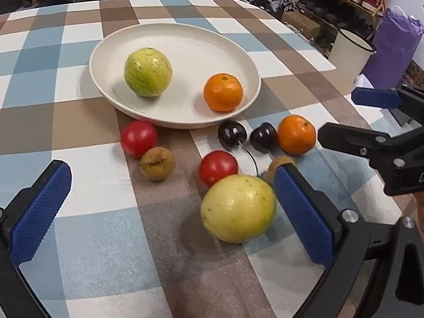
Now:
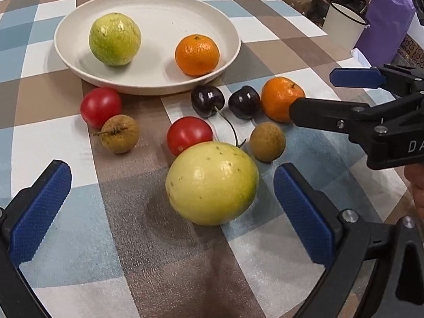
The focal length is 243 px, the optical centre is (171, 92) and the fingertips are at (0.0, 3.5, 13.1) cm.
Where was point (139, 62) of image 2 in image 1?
[168, 93]
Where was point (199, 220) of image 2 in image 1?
[228, 239]
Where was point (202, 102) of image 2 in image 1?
[228, 137]
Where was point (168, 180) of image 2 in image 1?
[204, 206]
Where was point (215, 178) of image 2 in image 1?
[245, 205]
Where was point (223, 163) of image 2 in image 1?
[252, 193]
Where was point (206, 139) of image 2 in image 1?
[233, 171]
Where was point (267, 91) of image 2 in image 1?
[283, 128]
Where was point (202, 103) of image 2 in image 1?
[227, 138]
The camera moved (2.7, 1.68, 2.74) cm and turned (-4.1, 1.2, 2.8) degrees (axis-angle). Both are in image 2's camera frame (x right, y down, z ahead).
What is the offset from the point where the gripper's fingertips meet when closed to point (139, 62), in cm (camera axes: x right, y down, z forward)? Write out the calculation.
Same point in image 1: (168, 93)
Lens distortion: small
With the camera's turn undone = (168, 93) rotated by (4.1, -1.2, -2.8) degrees = (163, 76)
Shift in x = 163 − 139 = 24 px
Pixels from centre = 163 − 171 = -8 px
Depth = (focal length × move right − pixels from centre × move ahead) ÷ shift = (243 × 2.7 − (-8) × 2.74) ÷ 24 = (656.1 − (-21.92)) ÷ 24 = 678.02 ÷ 24 = 28.3 cm
Right of the camera = (x − centre x) × depth ÷ focal length = (139 − 171) × 28.3 ÷ 243 = -3.7 cm
Down from the camera = (y − centre y) × depth ÷ focal length = (62 − 92) × 28.3 ÷ 243 = -3.5 cm
Offset = (right, down, depth) − fingertips = (-3.7, -3.5, 28.3) − (0.0, 3.5, 13.1) = (-3.7, -7.0, 15.2) cm
Between the fingers? no
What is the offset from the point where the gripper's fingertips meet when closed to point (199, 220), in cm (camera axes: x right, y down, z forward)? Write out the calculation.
Same point in image 1: (228, 239)
Lens distortion: too large to triangulate
Estimated depth ≈ 12.9 cm
Right of the camera ≈ 1.6 cm
Down from the camera ≈ 7.6 cm
Offset = (right, down, depth) − fingertips = (1.6, 7.6, 12.9) − (0.0, 3.5, 13.1) = (1.6, 4.1, -0.2) cm
Between the fingers? no
